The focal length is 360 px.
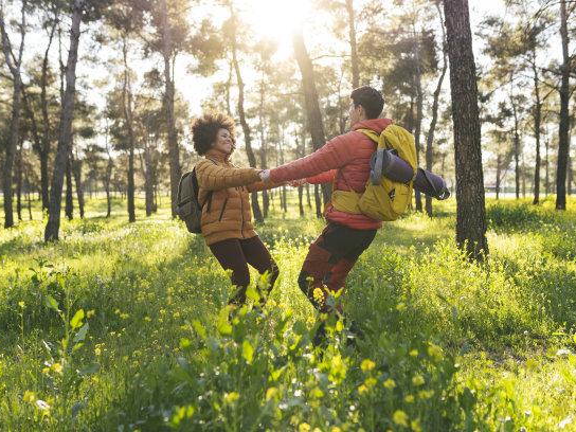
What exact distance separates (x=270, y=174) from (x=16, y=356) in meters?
3.01

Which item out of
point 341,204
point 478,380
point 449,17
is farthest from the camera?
point 449,17

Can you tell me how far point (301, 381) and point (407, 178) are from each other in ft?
5.39

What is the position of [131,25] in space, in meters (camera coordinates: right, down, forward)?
(-6.84, -8.34, 16.16)

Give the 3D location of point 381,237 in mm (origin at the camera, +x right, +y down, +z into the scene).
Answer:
(2937, 677, 11340)

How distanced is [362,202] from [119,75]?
28.4m

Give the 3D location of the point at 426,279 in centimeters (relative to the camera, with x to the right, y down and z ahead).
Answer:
(188, 85, 490)

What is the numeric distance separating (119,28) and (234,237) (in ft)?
49.2

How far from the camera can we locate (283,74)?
21011mm

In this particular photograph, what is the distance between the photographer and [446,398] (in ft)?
6.10

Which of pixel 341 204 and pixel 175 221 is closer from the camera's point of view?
pixel 341 204

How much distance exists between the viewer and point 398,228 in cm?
1367

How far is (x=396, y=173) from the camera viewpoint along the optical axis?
274cm

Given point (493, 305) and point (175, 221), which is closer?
point (493, 305)

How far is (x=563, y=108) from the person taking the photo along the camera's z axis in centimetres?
1713

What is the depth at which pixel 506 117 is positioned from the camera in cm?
2647

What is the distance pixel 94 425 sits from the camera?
216 cm

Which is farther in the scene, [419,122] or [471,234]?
[419,122]

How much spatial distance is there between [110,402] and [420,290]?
3615 mm

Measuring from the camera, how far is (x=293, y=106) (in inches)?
1263

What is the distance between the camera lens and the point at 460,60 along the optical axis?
590 cm

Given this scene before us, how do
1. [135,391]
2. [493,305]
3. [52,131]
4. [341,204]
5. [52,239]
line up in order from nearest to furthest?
[135,391] → [341,204] → [493,305] → [52,239] → [52,131]

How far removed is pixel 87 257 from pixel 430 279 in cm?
661
